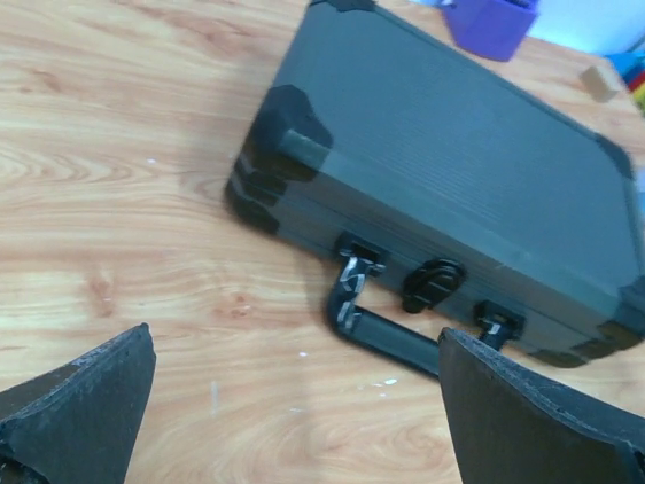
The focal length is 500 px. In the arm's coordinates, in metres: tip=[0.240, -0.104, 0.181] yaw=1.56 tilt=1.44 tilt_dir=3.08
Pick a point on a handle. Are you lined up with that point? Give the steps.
Handle: pixel (364, 327)
Spot straight below the gripper: (191, 452)
Error right in the picture ≈ 0.107 m
Error up in the picture ≈ 0.089 m
Picture right, in the arm's axes = (cos(yaw), sin(yaw)) = (cos(1.56), sin(1.56)) = (0.011, 1.000)
Picture up, in the arm's axes = (-sin(yaw), cos(yaw)) = (-1.000, 0.011)
Move = error right × picture right + error up × picture up = 0.107 × (0.011, 1.000) + 0.089 × (-1.000, 0.011) = (-0.088, 0.108) m
New position = tip + move = (0.240, -0.104) + (-0.088, 0.108) = (0.152, 0.004) m
Length of the move = √((-0.088)² + 0.108²) = 0.139 m
Lined up (within 0.02 m)? 0.139 ≥ 0.02, so no
